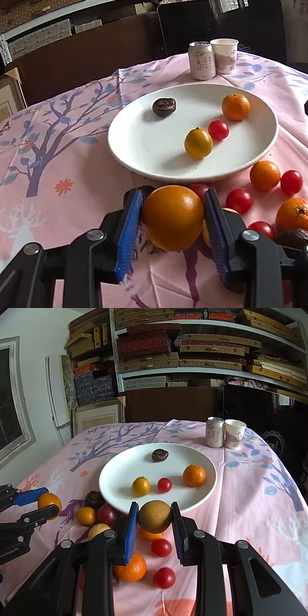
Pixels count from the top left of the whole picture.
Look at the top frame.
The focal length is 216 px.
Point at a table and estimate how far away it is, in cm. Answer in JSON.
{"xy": [42, 198], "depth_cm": 27.1}
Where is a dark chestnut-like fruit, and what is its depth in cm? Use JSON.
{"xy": [164, 108], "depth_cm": 37.7}
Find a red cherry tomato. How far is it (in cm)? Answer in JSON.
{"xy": [218, 129], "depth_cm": 30.2}
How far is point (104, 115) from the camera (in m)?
0.450
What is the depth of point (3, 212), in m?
0.250
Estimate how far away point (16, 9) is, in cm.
76.7
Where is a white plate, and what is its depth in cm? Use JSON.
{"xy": [140, 149], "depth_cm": 32.0}
